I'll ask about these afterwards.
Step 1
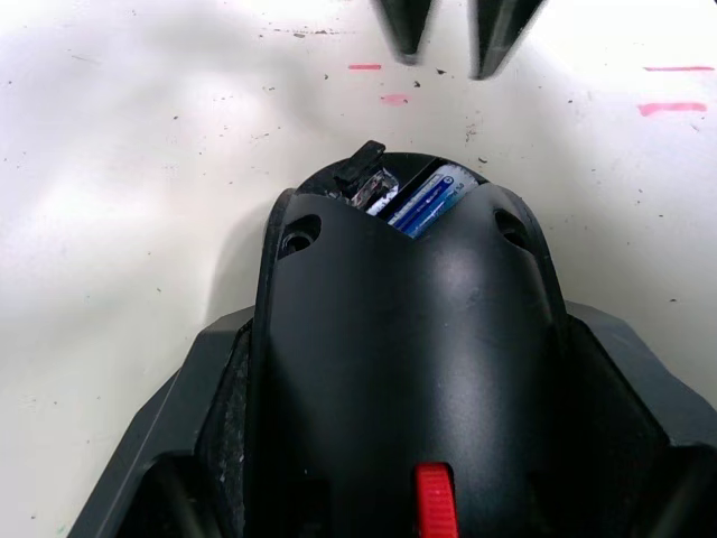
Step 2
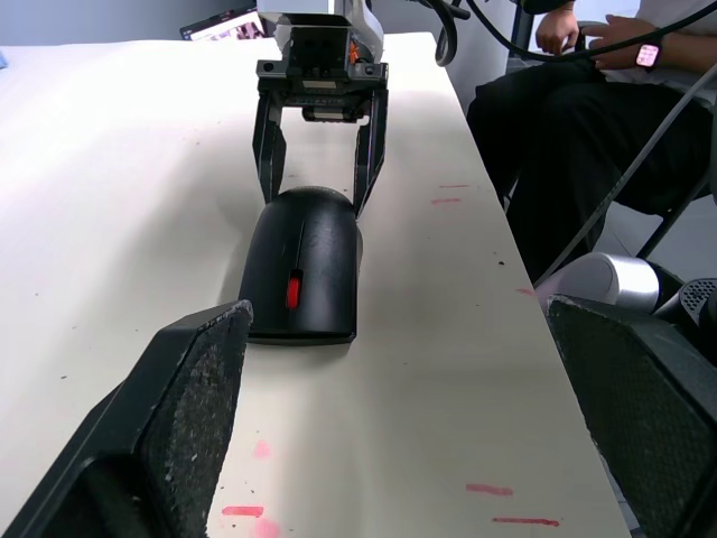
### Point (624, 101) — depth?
0.869 meters or so.

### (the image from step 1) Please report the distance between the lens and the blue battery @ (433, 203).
It's 0.093 meters away.

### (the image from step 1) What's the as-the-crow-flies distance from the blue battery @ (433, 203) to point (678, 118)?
Roughly 0.105 meters.

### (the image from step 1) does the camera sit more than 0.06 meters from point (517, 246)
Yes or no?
Yes.

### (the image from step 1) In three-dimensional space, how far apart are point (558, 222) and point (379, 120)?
They're about 0.062 meters apart.

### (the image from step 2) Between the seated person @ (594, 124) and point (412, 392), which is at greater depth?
the seated person @ (594, 124)

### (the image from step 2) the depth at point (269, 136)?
That's 0.264 meters.

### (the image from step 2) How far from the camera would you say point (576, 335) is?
I'd say 0.092 meters.

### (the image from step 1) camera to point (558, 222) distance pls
Point (558, 222) sits about 0.118 meters away.

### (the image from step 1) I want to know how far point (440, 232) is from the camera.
Roughly 0.088 meters from the viewpoint.

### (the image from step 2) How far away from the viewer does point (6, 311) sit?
0.244 meters from the camera.

